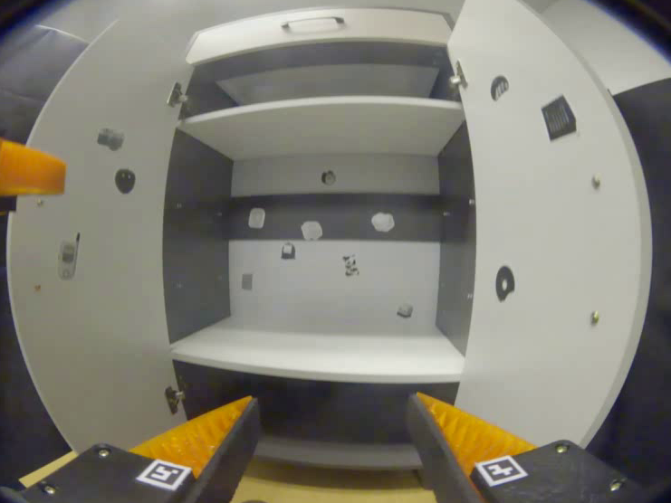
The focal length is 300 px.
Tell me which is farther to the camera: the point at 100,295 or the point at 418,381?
the point at 418,381

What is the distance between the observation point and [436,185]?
65.9 cm

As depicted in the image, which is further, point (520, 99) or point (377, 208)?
point (377, 208)

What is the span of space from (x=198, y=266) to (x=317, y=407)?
17.01 inches

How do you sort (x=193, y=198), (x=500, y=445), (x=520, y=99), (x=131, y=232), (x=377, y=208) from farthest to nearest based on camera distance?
(x=377, y=208), (x=193, y=198), (x=131, y=232), (x=520, y=99), (x=500, y=445)

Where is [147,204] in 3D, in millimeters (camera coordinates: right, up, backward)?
(-294, 93, -382)

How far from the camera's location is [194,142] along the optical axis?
1.674 ft

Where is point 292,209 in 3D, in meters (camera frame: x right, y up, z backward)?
(-0.103, 0.118, -0.694)

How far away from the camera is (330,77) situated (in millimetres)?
539

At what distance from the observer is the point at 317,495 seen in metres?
0.352

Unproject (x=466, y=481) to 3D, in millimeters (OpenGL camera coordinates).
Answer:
(43, -81, -56)

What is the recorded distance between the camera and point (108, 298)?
0.295 meters

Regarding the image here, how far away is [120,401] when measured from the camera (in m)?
0.274

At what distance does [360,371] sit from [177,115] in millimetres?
592

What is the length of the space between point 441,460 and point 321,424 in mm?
504

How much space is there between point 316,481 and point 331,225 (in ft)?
2.116

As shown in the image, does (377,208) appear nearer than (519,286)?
No

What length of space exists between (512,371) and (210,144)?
69.7cm

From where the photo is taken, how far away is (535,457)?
0.177 ft

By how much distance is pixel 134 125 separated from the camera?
321 mm

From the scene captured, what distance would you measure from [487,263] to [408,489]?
50.2 cm

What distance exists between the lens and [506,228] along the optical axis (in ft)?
0.948

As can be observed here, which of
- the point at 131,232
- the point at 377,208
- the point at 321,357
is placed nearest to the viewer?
the point at 131,232
